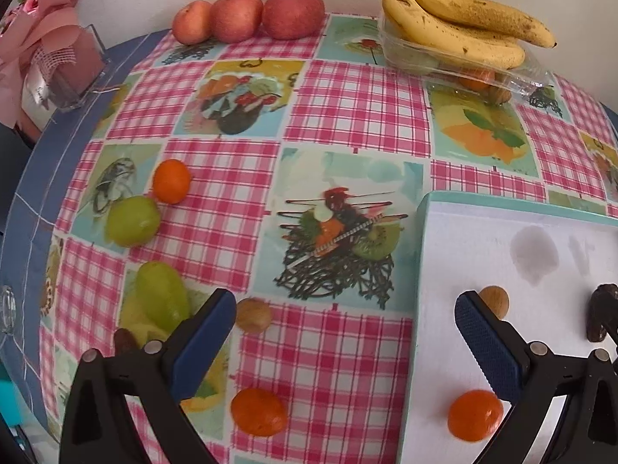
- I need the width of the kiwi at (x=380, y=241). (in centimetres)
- 2.2 centimetres.
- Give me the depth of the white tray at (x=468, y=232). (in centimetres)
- 18.1 centimetres.
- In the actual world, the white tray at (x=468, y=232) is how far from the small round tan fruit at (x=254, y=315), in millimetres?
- 159 millimetres.
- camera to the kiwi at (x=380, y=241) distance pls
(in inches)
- 7.2 inches.
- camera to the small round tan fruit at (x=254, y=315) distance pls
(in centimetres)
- 14.2 centimetres.
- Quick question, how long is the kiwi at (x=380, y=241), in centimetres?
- 3.7 centimetres.
